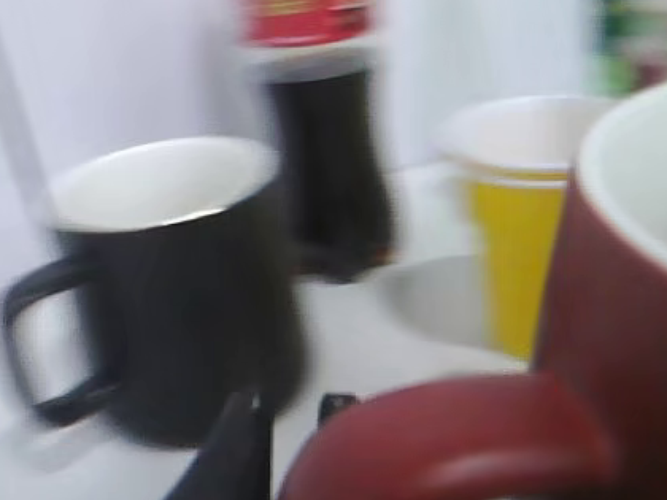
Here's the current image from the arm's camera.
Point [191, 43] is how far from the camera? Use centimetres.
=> 46.3 centimetres
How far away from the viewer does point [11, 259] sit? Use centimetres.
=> 45.5 centimetres
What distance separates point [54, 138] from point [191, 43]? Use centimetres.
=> 9.9 centimetres
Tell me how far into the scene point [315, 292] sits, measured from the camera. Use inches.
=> 15.4 inches
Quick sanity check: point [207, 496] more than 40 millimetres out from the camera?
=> yes
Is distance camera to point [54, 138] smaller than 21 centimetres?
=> no
